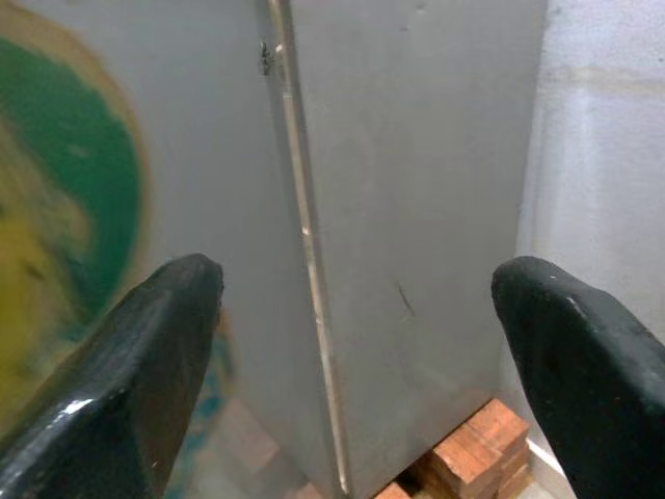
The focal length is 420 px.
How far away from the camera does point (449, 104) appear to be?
1.637ft

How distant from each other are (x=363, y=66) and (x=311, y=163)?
0.353 feet

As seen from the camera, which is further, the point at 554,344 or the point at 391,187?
the point at 391,187

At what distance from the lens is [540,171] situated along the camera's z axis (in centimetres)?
67.5

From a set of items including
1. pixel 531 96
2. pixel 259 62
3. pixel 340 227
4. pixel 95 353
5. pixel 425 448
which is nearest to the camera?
pixel 95 353

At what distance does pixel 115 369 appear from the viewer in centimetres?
6.0

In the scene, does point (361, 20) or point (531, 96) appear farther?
point (531, 96)

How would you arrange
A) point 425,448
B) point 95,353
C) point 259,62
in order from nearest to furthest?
point 95,353 → point 259,62 → point 425,448

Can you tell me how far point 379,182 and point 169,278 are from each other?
0.411 metres

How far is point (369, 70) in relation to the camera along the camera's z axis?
417 millimetres

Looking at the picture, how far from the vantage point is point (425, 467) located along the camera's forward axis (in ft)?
2.775

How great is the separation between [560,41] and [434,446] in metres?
0.721

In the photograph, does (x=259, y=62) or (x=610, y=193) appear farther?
(x=610, y=193)

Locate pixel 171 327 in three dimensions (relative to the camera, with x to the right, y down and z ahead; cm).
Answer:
(-2.7, 1.4, 7.2)

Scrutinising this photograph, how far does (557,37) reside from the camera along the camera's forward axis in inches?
23.09

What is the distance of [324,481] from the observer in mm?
638

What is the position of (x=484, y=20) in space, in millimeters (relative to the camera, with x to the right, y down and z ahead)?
(177, -261, 486)

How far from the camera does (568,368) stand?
73mm

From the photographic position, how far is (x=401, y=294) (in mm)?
570

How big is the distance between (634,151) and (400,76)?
360 millimetres

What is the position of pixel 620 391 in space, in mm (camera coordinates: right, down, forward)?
(42, 21, 61)

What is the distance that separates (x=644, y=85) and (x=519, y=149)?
0.160 metres

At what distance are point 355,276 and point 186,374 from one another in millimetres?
429
